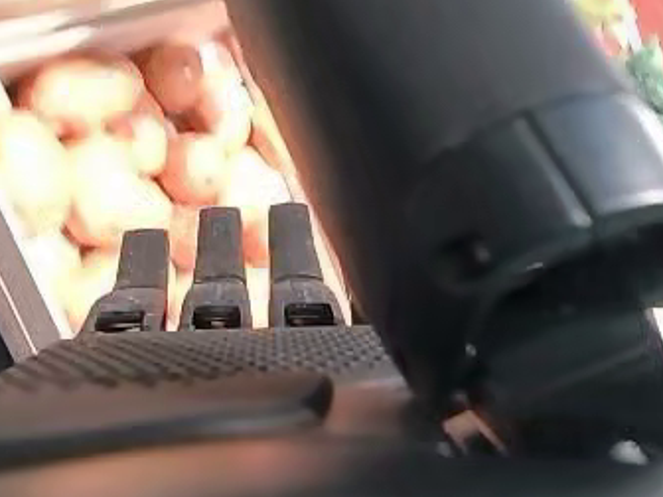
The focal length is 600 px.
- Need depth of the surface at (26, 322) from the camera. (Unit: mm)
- 367 mm.
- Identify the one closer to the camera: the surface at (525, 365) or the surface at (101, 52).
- The surface at (525, 365).
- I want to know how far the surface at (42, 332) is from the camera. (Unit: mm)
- 361 mm.
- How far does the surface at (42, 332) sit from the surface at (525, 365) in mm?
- 361 mm.
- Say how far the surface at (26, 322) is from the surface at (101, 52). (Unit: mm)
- 190 mm.
